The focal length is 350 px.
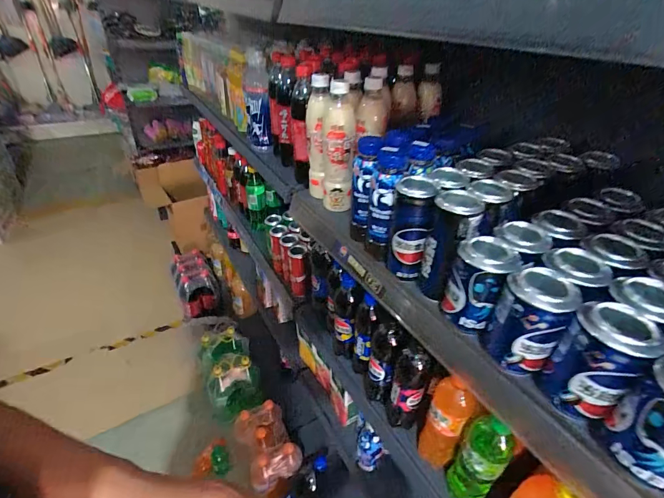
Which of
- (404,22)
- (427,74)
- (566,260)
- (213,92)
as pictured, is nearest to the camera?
(566,260)

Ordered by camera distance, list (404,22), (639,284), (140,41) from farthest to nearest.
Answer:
(140,41) → (404,22) → (639,284)

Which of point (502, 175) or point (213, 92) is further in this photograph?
point (213, 92)

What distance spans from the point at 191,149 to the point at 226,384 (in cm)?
163.3

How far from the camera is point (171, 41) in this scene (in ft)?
6.611

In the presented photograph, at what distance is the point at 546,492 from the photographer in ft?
1.460

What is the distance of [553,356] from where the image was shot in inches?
13.83

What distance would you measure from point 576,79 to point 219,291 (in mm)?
1621

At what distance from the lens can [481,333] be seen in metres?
0.412

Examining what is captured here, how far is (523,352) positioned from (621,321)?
8.8 centimetres

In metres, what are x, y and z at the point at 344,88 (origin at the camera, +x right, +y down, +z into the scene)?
(0.021, -0.260, 0.566)

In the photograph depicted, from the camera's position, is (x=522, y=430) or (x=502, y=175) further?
(x=502, y=175)

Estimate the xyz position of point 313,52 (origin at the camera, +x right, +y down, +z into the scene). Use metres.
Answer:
(-0.034, -0.359, 0.638)

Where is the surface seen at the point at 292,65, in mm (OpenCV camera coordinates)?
(-78, -365, 696)

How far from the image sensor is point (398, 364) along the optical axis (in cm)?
61.6

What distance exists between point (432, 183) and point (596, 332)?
0.243 meters

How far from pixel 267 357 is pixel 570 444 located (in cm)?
121.8

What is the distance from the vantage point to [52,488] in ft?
0.914

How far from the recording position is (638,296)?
0.339 meters

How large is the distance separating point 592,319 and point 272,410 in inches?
45.42

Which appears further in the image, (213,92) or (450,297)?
(213,92)

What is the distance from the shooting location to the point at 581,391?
1.049 feet

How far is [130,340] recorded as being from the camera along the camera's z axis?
5.951ft
